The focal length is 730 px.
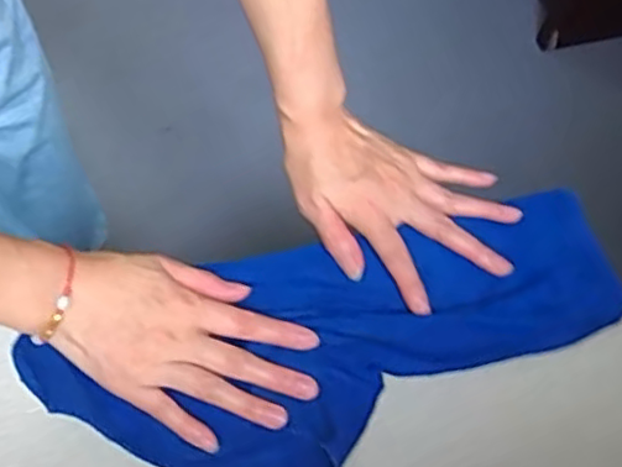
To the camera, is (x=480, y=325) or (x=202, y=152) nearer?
(x=480, y=325)

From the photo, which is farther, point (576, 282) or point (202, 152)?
point (202, 152)

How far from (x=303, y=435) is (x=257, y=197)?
86.1cm

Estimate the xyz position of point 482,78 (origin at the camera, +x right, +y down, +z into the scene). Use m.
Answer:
(0.370, -0.335, 1.612)

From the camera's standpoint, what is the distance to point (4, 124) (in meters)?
0.67

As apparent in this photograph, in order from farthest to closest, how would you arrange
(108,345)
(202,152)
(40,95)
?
(202,152) > (40,95) > (108,345)

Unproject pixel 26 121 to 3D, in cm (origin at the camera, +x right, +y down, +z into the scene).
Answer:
(-26.7, -10.5, 68.0)

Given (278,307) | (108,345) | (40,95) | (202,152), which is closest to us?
(108,345)

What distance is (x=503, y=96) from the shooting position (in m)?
1.59

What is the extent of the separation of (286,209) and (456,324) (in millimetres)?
800

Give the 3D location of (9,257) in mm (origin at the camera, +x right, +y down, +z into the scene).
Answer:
(-173, 14, 412)

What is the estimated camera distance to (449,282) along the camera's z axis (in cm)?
51.2

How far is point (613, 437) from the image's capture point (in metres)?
0.47

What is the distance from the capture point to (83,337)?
0.45m

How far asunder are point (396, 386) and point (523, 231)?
14.9 cm

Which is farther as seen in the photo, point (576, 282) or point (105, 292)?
point (576, 282)

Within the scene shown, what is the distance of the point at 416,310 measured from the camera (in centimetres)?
50.0

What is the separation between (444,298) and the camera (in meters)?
0.50

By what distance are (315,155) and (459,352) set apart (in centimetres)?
16.9

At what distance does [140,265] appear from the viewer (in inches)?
18.32

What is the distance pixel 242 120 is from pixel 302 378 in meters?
0.91

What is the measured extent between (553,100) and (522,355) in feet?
3.86

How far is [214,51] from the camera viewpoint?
1334 mm
